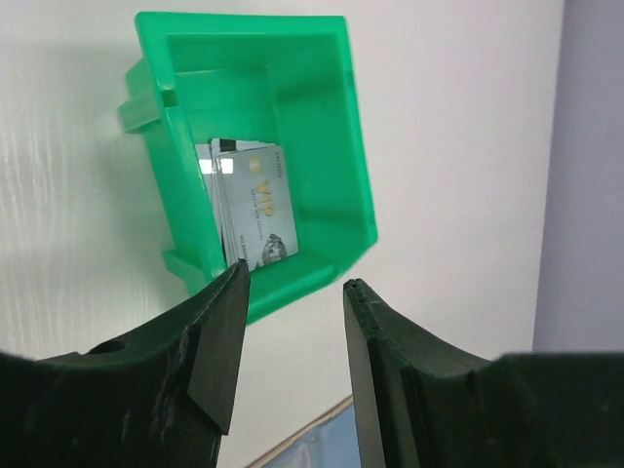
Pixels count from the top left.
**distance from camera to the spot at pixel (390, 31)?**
Somewhere near 14.0 in.

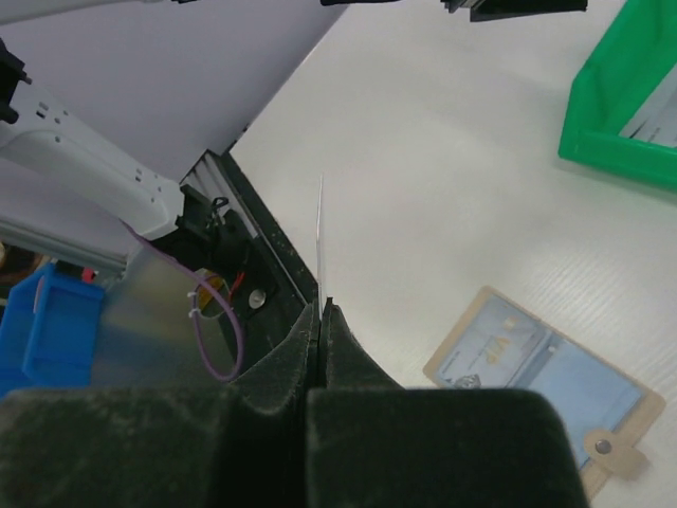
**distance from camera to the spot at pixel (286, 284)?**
Somewhere near 21.7 in.

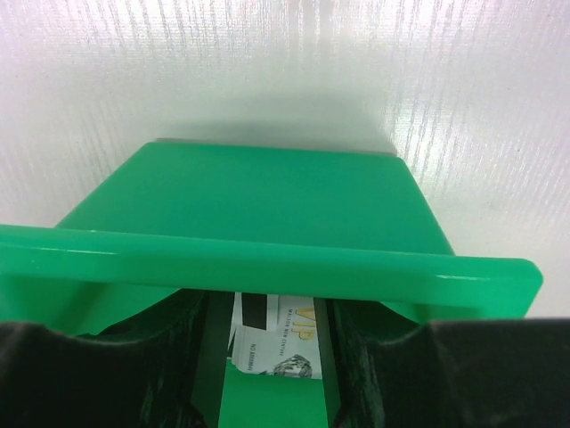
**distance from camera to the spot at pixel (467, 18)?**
Somewhere near 4.5 in.

